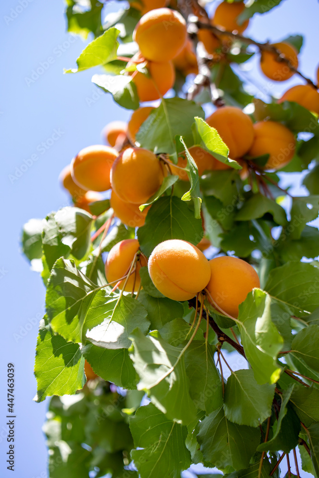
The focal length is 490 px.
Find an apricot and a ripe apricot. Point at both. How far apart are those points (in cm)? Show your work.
Apricot: pixel (178, 269), depth ≈ 35.7 cm
Ripe apricot: pixel (231, 282), depth ≈ 37.0 cm
Difference in the image plane ≈ 4.2 cm
Depth difference = 37.0 - 35.7 = 1.3 cm
Straight-line distance = sqrt(difference in the image plane^2 + depth difference^2) = sqrt(4.2^2 + 1.3^2) = 4.4 cm
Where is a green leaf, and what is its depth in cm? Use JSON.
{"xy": [163, 376], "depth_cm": 31.9}
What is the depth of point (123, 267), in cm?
44.1
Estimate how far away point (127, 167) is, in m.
0.430
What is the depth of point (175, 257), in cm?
35.9
